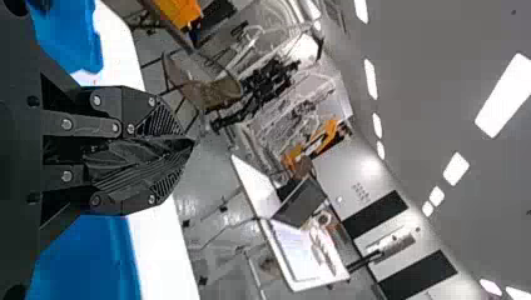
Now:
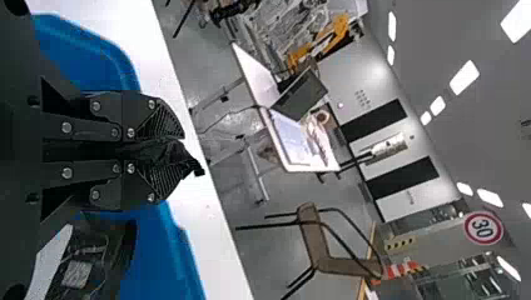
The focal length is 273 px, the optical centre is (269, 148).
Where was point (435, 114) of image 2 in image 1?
[436, 204]
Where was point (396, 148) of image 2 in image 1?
[403, 242]
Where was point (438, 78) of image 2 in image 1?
[432, 169]
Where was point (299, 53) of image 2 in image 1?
[295, 152]
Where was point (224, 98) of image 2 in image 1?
[223, 208]
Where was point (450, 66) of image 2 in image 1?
[440, 158]
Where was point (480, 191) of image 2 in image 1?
[509, 290]
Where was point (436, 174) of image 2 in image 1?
[453, 270]
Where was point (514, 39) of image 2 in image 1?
[491, 134]
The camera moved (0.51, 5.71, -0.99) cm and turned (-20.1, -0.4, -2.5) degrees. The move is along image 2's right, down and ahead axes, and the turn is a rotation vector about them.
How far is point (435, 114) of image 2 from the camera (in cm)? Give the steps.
In image 1: (436, 204)
Lens distortion: small
Without the rotation = (436, 204) rotated by (20.1, 0.4, 2.5) degrees = (436, 114)
Parallax in x = 436 - 435 = 1 px, too small to triangulate
Estimated depth ≈ 666.1 cm
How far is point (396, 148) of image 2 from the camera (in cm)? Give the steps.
In image 1: (403, 242)
Lens distortion: small
Without the rotation = (403, 242) rotated by (20.1, 0.4, 2.5) degrees = (396, 148)
Parallax in x = 396 - 396 = 0 px, too small to triangulate
Estimated depth ≈ 832.6 cm
